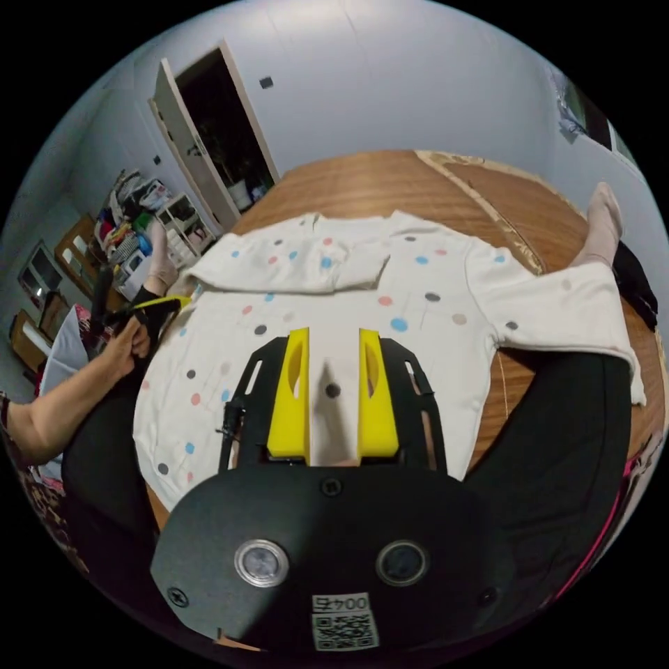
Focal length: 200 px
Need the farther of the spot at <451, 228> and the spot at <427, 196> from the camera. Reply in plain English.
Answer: I'd go with the spot at <427, 196>.
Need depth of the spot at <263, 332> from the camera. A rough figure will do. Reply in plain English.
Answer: Its depth is about 321 millimetres.
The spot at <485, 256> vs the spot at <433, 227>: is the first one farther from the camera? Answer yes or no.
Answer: No.
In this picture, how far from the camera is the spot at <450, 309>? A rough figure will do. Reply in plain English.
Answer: Roughly 262 millimetres.
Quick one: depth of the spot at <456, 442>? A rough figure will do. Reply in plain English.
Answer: Looks like 179 millimetres.
